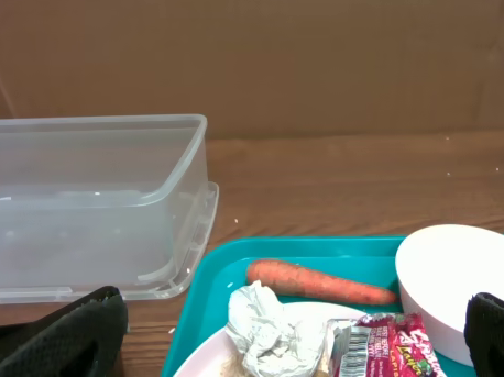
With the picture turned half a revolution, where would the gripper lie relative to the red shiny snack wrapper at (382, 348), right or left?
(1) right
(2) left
1

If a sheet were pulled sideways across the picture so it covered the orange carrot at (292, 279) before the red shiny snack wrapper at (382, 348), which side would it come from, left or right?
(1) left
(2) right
1

